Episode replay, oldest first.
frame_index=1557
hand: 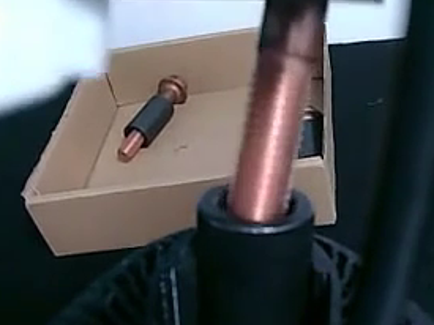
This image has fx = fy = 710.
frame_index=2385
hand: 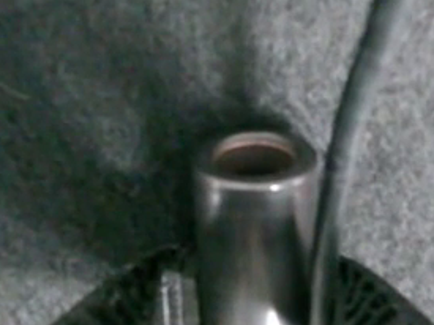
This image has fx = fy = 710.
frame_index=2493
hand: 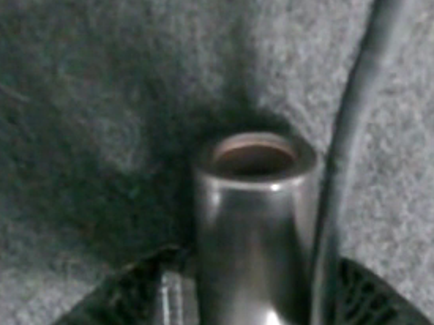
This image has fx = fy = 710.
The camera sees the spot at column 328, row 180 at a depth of 5.9 inches.
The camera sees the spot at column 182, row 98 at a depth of 5.8 inches.
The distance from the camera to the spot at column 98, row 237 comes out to 6.3 inches.
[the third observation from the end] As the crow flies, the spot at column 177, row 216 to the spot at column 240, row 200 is 8.8 inches.
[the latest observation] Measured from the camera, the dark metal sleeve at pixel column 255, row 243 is 4.6 inches away.
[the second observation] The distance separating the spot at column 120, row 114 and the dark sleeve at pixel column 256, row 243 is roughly 1.8 inches.
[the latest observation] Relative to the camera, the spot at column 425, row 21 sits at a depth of 5.7 inches.
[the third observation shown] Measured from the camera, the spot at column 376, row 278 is 4.6 inches away.
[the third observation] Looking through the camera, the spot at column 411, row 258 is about 6.8 inches away.
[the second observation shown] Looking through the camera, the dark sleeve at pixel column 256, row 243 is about 4.5 inches away.
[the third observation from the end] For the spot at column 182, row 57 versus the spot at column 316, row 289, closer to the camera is the spot at column 316, row 289.
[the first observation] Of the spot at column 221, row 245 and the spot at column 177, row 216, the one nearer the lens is the spot at column 221, row 245.
